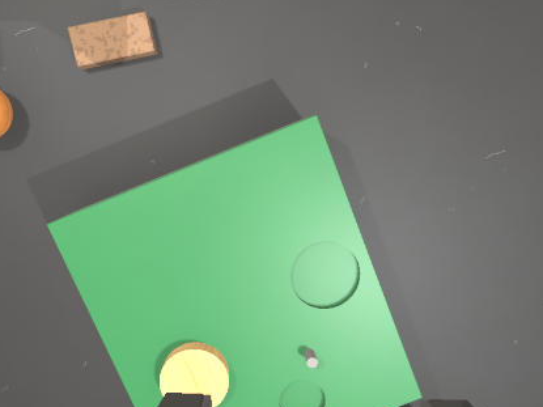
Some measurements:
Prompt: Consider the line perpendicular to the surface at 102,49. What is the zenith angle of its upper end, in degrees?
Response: 0 degrees.

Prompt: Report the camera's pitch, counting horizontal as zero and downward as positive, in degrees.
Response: 81 degrees.

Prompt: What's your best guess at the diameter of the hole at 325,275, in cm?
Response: 5cm.

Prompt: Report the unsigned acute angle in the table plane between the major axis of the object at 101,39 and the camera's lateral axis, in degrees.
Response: 11 degrees.

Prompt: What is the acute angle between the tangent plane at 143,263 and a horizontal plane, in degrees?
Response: 0 degrees.

